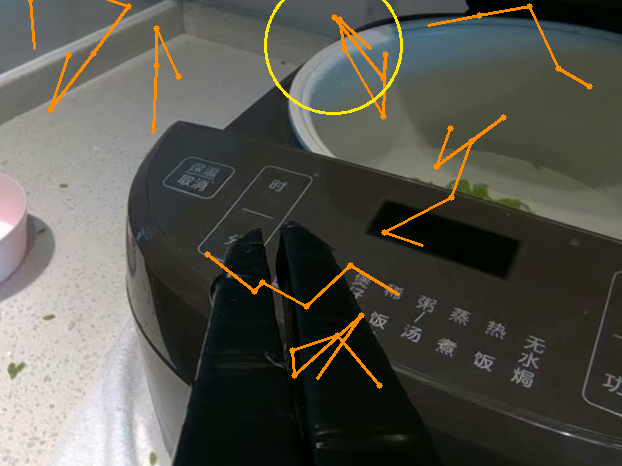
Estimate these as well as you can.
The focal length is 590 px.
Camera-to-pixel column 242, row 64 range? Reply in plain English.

73.3 cm, roughly.

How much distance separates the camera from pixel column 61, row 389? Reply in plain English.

That's 35.3 cm.

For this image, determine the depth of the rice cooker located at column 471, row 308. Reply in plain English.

The rice cooker located at column 471, row 308 sits about 16.3 cm away.

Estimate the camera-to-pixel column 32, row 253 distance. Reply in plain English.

Somewhere near 44.7 cm.

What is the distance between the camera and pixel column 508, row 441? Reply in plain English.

Approximately 13.8 cm.

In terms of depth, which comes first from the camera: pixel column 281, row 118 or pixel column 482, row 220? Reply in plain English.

Pixel column 482, row 220, it seems.

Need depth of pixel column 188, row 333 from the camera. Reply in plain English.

Its depth is about 17.6 cm.

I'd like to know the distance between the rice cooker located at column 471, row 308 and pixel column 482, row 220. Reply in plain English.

~3.5 cm

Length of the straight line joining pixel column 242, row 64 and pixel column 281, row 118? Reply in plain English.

I get 45.8 cm.

